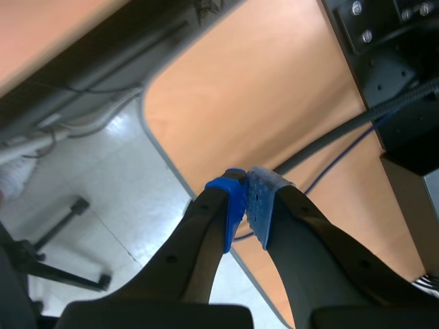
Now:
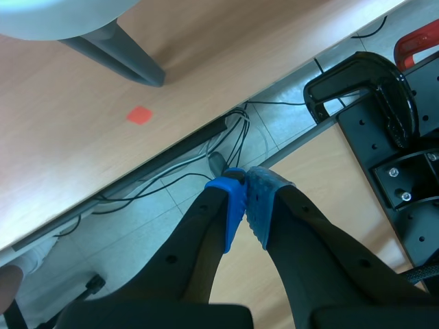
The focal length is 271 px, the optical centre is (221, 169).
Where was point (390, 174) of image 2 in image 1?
[353, 12]
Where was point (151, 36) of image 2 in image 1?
out of view
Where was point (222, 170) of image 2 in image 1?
hidden
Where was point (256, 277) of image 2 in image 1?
[221, 132]
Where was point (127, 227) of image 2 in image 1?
[106, 149]
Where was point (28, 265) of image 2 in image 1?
[8, 188]
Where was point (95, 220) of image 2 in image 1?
[72, 144]
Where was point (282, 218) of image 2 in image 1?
on the gripper
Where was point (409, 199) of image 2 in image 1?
[369, 40]
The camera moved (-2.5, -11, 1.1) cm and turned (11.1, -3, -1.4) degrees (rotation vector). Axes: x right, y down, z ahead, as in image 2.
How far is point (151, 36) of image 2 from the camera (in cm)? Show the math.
In image 1: out of view, so can't triangulate
Estimated depth ≈ 29.9 cm
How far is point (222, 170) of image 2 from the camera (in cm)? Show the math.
In image 1: hidden, so can't triangulate
Estimated depth ≈ 95.8 cm
